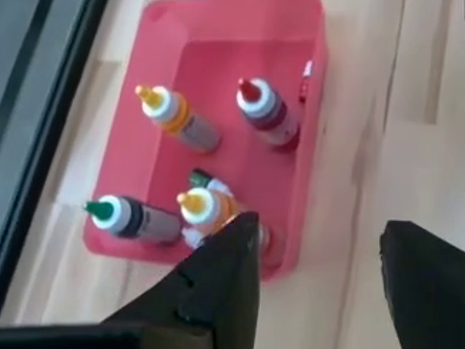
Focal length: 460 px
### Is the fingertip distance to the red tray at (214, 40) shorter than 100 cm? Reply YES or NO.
YES.

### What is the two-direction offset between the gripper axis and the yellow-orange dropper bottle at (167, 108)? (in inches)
4.2 in to the left; 1.6 in down.

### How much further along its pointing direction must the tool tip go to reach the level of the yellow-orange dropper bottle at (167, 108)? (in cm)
27.4 cm.

